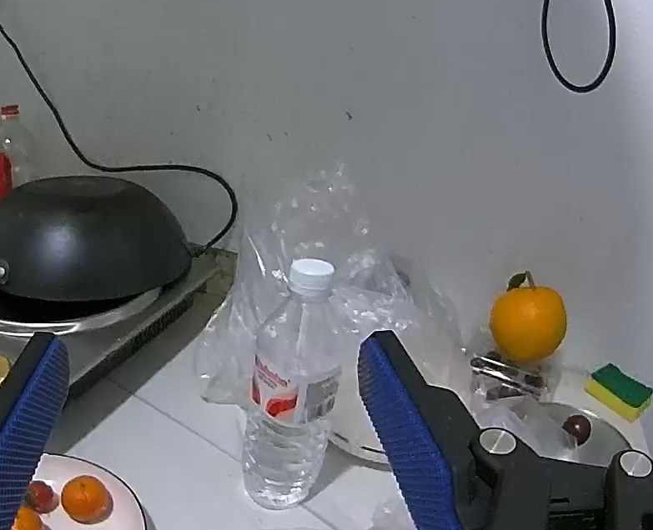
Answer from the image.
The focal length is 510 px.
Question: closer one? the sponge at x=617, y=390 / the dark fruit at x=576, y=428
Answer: the dark fruit

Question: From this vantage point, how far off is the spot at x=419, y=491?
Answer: 3.6 inches

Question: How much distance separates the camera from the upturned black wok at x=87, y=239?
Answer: 21.6 inches

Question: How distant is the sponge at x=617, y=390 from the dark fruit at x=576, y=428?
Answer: 10.0 inches

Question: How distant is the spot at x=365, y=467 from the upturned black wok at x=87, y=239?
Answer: 15.7 inches

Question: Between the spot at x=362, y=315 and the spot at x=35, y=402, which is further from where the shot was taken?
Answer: the spot at x=362, y=315

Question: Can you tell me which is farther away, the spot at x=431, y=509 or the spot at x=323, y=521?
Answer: the spot at x=323, y=521

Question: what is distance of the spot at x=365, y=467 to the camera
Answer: 19.3 inches

